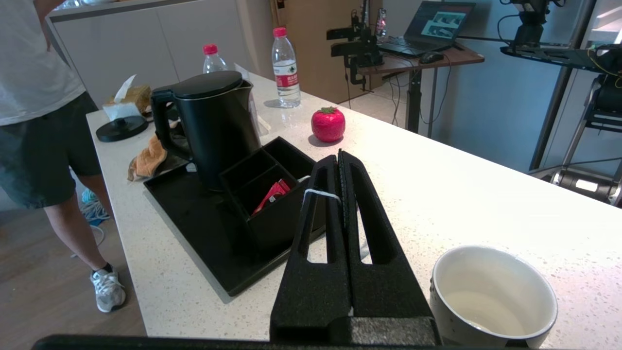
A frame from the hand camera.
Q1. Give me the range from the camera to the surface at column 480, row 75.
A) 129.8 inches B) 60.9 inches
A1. B)

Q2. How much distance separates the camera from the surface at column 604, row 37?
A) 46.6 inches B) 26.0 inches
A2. A)

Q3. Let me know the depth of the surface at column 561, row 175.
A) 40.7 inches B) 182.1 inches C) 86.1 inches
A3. A)

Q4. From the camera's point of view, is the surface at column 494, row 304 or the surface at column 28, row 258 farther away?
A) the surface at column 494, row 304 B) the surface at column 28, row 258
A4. B)

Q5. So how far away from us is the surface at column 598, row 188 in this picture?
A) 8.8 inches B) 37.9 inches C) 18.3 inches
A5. B)

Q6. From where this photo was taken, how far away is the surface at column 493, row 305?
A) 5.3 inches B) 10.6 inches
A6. B)

